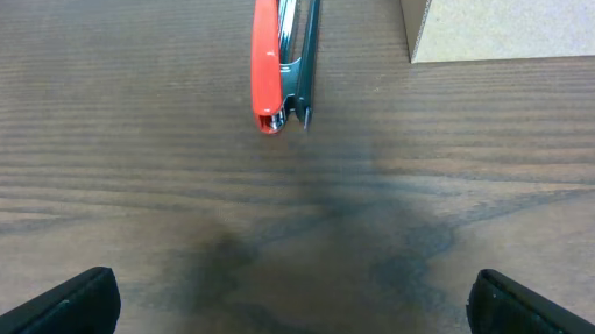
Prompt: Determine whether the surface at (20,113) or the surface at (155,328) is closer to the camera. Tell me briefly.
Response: The surface at (155,328).

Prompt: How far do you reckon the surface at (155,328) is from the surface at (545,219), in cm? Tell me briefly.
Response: Roughly 18.3 centimeters in a straight line.

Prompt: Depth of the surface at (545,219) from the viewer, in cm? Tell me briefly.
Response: Maybe 17.5 centimeters.

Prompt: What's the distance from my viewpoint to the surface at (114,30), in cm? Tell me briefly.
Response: 24.5 centimeters, roughly.

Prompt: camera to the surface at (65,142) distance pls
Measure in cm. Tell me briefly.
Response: Roughly 21.0 centimeters from the viewpoint.

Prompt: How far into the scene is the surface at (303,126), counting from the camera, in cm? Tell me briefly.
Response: Somewhere near 20.4 centimeters.

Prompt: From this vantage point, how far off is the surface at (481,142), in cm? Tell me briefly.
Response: The depth is 19.4 centimeters.

